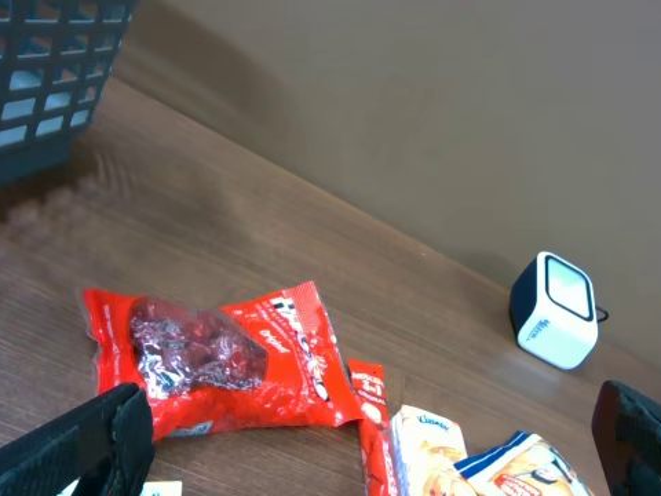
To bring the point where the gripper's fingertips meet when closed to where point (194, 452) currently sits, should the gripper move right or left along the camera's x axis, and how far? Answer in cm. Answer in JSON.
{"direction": "left", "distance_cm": 8.3}

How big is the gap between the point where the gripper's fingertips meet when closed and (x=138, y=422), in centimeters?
4.8

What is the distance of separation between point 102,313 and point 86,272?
72 millimetres

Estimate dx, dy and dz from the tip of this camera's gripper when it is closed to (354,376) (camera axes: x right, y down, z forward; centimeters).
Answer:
(1.1, 6.5, 24.9)

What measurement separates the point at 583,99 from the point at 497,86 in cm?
10.6

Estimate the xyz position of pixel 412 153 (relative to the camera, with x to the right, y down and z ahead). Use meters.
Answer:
(0.111, -0.126, 0.592)

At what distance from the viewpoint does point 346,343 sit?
1.269ft

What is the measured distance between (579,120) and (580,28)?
0.347 feet

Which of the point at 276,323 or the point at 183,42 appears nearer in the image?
the point at 276,323

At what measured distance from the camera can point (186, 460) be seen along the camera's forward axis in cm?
25.2

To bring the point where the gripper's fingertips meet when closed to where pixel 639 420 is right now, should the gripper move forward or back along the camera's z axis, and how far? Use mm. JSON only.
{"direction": "back", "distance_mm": 21}

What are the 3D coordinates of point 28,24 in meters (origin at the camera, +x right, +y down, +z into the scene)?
(-0.187, -0.139, 0.295)

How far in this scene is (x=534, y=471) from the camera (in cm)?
30.2

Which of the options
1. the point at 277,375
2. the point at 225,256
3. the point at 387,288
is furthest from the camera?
the point at 387,288

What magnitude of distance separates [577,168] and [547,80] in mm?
122

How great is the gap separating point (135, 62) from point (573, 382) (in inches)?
27.08

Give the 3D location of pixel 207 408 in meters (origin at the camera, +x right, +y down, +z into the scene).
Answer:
(-0.066, 0.087, 0.247)

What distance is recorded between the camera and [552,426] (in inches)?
16.56

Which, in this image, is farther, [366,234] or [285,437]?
[366,234]

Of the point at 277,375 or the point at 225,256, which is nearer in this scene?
the point at 277,375

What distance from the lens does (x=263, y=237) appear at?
464mm

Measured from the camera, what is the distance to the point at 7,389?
0.24m

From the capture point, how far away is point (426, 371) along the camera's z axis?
1.327ft

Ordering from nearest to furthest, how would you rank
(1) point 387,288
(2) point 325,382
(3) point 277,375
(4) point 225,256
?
(3) point 277,375, (2) point 325,382, (4) point 225,256, (1) point 387,288

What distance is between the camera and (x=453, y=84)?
542mm

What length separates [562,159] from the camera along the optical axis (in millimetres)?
553

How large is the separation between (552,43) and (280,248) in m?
0.39
